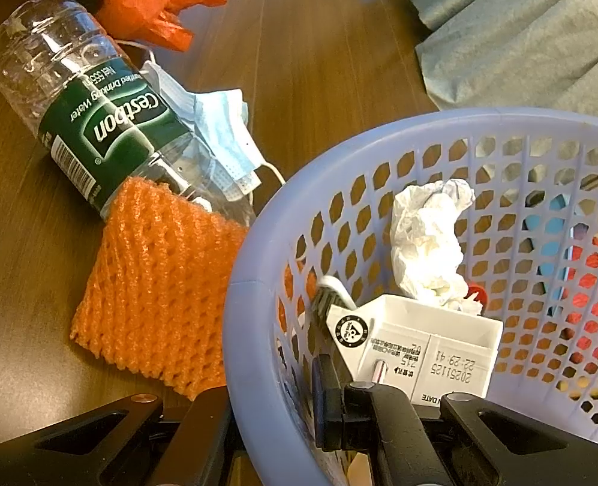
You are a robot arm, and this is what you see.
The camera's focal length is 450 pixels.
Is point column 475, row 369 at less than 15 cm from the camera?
Yes
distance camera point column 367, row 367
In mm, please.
Approx. 125 mm
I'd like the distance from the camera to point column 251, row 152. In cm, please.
Approx. 25.5 cm
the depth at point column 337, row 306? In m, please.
Approx. 0.134 m
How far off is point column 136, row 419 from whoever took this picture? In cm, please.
Approx. 7.3 cm
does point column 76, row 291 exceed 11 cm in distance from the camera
Yes
